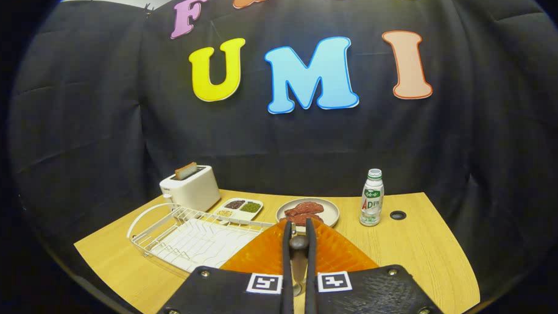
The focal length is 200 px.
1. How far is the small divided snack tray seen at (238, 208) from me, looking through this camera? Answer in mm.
~691 mm
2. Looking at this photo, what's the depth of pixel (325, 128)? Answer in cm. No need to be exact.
~69 cm
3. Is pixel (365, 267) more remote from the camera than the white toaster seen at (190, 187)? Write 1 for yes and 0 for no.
0
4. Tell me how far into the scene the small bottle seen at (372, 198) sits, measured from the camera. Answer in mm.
~474 mm
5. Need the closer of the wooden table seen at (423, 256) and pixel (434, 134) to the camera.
the wooden table seen at (423, 256)
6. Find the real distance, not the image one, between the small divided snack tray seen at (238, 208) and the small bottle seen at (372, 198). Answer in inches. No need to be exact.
~18 in
